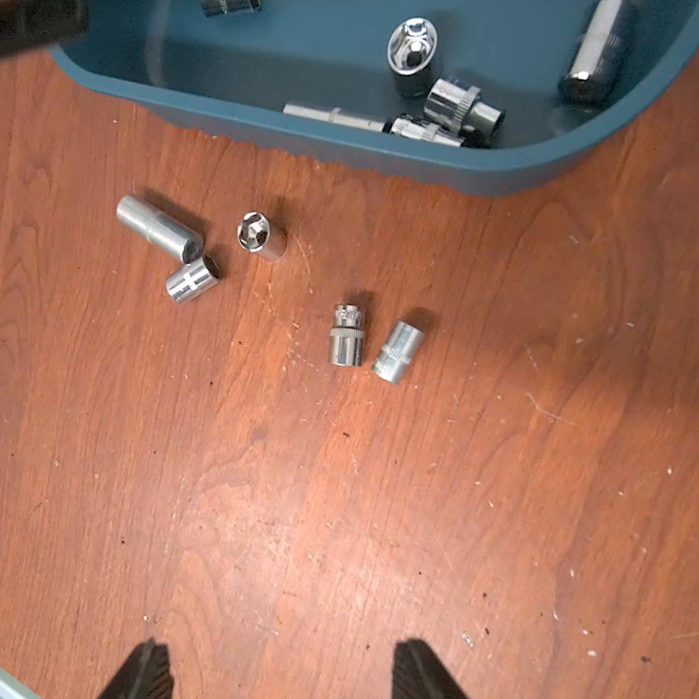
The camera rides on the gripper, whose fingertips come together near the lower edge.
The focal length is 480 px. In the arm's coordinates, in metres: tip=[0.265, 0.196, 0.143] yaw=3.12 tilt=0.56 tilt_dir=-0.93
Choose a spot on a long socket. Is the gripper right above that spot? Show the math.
Long socket: at (160, 229)
Spot straight below the gripper: (396, 510)
Offset right in the image ≈ -0.118 m
Offset up in the image ≈ 0.124 m
Image right, in the arm's axes = (cos(yaw), sin(yaw)) = (cos(3.12), sin(3.12)) = (-1.000, 0.022)
Image up, in the arm's axes = (-sin(yaw), cos(yaw)) = (-0.022, -1.000)
Move = offset right × image right + offset up × image up = -0.118 × (-1.000, 0.022) + 0.124 × (-0.022, -1.000) = (0.115, -0.127) m
Target = tip + move = (0.265, 0.196) + (0.115, -0.127) = (0.380, 0.069) m
Length of the move = √(0.115² + (-0.127)²) = 0.171 m
Lined up (within 0.02 m)? 0.171 ≥ 0.02, so no
